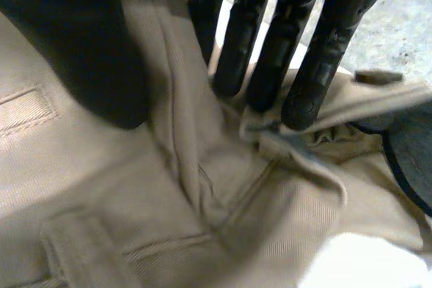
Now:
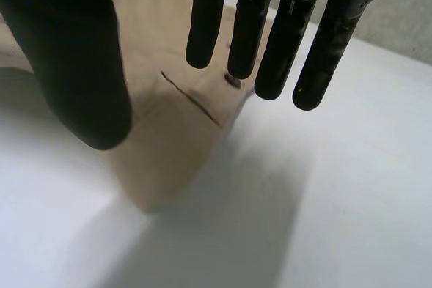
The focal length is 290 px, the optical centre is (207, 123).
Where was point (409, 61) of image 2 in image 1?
out of view
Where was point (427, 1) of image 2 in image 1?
out of view
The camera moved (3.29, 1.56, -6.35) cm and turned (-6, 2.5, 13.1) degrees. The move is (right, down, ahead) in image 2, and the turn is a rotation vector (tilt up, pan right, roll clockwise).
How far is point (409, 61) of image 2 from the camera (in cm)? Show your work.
Match in image 1: out of view, so can't triangulate
Depth by eye ≈ 56.5 cm
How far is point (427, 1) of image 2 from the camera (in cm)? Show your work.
Match in image 1: out of view, so can't triangulate
Depth by eye ≈ 53.9 cm
